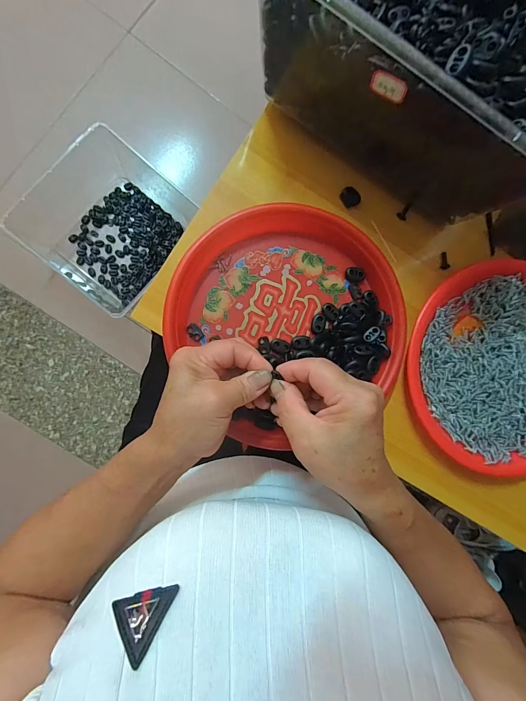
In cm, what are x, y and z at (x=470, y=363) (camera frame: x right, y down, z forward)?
(22.9, 1.5, 35.3)

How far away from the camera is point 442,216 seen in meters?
0.349

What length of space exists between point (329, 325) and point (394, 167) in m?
0.192

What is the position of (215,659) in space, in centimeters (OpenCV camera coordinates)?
(-2.4, 15.4, 15.9)

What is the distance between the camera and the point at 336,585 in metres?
0.197

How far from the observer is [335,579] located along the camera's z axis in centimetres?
19.9

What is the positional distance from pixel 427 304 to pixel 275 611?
0.987 feet

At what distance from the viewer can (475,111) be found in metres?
0.215

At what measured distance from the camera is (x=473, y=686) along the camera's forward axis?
0.629 feet

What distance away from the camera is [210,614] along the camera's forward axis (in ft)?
0.574

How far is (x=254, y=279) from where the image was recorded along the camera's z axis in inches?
13.18

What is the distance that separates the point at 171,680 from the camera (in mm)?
151

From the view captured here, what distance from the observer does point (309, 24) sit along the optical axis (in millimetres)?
238

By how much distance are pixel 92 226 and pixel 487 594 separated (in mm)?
970

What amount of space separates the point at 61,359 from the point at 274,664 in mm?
816

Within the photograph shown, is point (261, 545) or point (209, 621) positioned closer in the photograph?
point (209, 621)

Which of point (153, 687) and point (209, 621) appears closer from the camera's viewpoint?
point (153, 687)

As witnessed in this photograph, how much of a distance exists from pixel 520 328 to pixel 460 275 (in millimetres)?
98

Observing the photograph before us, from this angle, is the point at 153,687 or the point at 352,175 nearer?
the point at 153,687

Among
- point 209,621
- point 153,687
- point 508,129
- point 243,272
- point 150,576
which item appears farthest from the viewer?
point 243,272

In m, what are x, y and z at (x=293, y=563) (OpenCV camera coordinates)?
(0.020, 0.136, 0.204)

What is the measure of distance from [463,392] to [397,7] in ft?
1.218

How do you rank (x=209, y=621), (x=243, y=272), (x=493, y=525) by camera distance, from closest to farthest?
(x=209, y=621) < (x=243, y=272) < (x=493, y=525)
